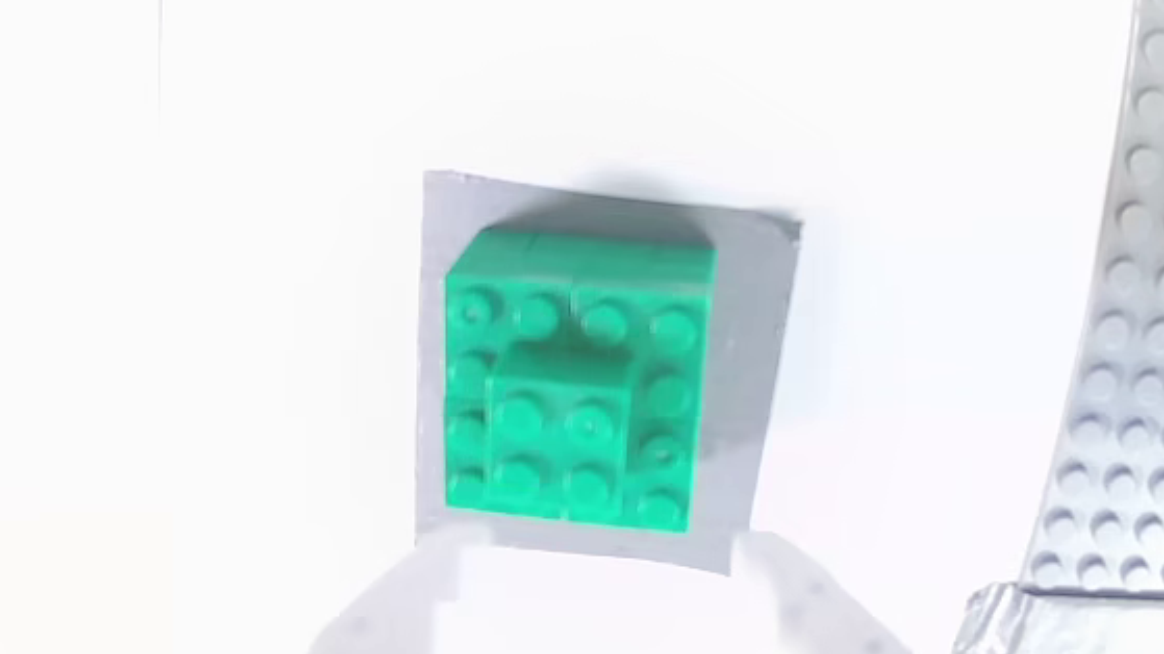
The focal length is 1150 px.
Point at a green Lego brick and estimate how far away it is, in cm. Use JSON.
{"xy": [575, 332], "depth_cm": 13.6}
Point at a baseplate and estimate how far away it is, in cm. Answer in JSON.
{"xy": [1140, 513], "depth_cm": 16.0}
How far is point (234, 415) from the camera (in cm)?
16.7
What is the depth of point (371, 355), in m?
0.161
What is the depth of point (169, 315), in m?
0.162
